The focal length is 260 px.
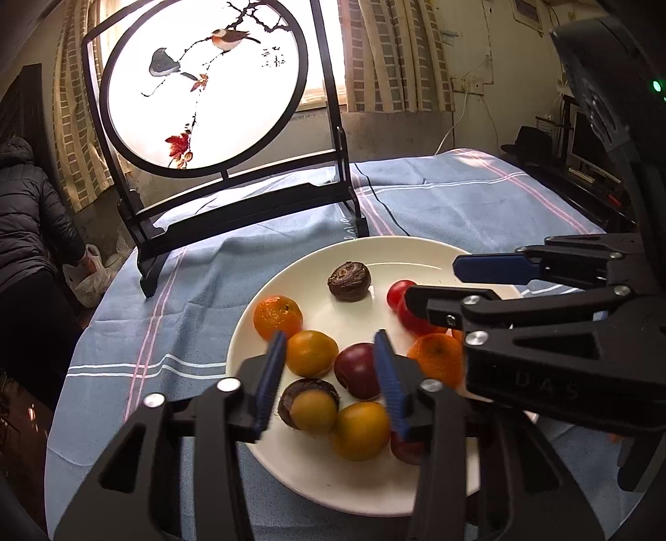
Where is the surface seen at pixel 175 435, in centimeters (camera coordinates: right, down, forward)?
(-5.1, 5.3, 6.0)

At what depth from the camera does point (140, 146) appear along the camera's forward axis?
24.9 cm

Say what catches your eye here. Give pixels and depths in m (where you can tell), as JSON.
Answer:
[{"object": "plate", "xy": [308, 466], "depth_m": 0.129}, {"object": "red tomato", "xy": [410, 317]}, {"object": "small yellow-green fruit", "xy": [313, 412], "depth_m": 0.124}]

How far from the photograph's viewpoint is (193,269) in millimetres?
340

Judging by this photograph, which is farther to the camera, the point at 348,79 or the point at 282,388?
the point at 348,79

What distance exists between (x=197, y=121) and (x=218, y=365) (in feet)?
0.999

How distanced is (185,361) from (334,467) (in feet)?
0.574

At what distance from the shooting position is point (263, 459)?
4.73 inches

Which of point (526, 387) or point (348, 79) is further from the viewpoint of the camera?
point (348, 79)

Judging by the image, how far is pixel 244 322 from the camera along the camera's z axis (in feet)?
0.693

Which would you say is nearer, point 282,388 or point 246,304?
point 282,388

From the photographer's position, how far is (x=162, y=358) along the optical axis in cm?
22.4

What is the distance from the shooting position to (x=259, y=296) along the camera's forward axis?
0.233 metres

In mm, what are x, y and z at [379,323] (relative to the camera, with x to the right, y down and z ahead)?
(45, 45, 226)

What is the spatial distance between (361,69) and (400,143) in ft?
1.267

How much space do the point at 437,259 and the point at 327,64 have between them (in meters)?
0.286

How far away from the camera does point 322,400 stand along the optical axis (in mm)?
129

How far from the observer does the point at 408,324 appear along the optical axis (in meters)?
0.191
